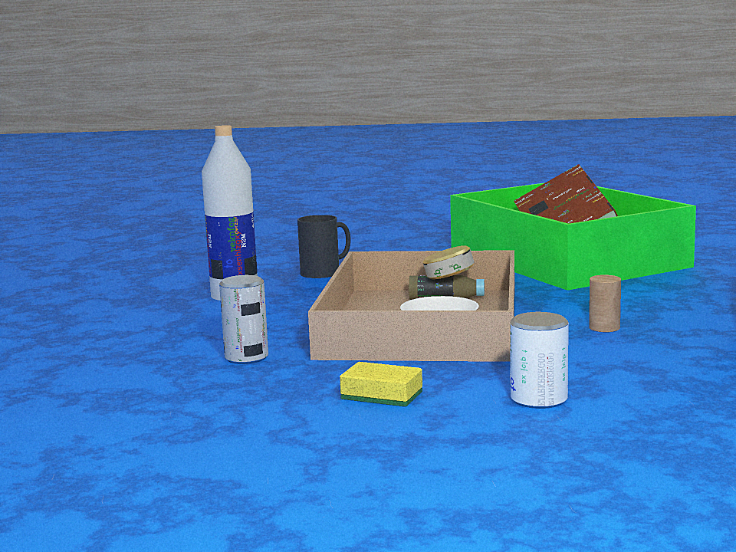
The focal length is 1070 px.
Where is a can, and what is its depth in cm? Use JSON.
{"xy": [448, 262], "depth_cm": 181.6}
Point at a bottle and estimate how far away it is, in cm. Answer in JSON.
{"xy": [445, 287], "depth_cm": 186.4}
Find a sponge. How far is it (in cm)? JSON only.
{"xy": [381, 383], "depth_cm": 140.3}
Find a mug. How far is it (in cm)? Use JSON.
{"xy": [320, 245], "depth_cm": 207.3}
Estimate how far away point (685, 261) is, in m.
2.049
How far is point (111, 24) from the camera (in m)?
4.841
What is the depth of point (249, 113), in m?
4.866
